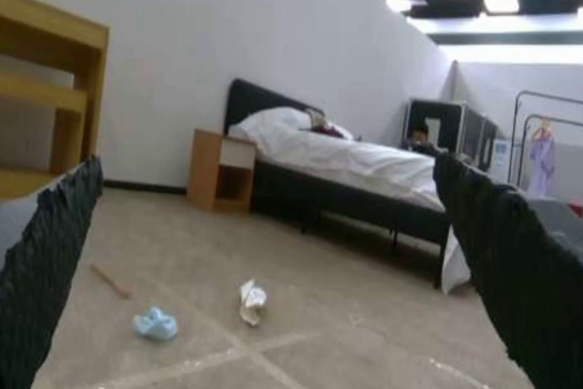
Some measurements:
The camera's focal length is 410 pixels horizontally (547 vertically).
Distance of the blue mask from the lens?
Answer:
Along the camera's viewing axis, the blue mask is 3.5 feet out.
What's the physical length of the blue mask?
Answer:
The actual length of the blue mask is close to 0.4 feet.
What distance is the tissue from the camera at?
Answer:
The range from the camera to the tissue is 4.4 feet.
